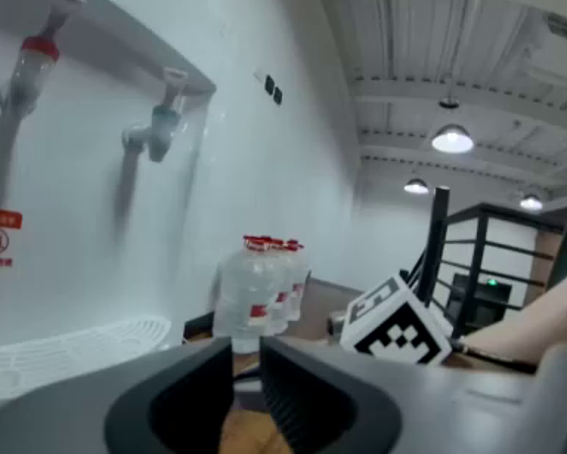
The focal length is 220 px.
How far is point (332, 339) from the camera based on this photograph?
0.668ft

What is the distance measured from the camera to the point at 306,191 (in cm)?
178.6

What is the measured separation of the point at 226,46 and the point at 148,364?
311 millimetres

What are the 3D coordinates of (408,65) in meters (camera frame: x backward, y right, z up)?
(-2.123, 1.479, 1.756)

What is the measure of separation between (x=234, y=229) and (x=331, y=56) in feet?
6.956

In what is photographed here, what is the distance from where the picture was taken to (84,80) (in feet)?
0.370

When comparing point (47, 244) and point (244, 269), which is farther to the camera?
point (244, 269)

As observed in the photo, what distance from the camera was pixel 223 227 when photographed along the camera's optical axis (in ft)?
3.097

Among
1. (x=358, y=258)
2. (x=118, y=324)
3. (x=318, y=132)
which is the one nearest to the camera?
(x=118, y=324)

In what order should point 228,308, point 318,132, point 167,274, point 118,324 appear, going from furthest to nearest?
point 318,132, point 228,308, point 167,274, point 118,324

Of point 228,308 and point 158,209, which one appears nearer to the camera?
point 158,209

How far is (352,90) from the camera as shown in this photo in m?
2.556

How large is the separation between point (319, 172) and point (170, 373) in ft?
6.717

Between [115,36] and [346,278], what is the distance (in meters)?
3.898

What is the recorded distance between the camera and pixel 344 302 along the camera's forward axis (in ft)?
6.764

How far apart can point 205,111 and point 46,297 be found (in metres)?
0.245

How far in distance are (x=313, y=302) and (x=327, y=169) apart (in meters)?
1.257

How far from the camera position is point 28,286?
0.096 m

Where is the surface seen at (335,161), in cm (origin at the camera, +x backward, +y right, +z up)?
(-244.6, 58.8, 70.8)

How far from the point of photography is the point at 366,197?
12.769 feet

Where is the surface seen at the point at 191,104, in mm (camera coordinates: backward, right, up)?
(-221, -100, 143)

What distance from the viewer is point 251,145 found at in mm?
1042

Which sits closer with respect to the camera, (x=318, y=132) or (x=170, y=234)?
(x=170, y=234)
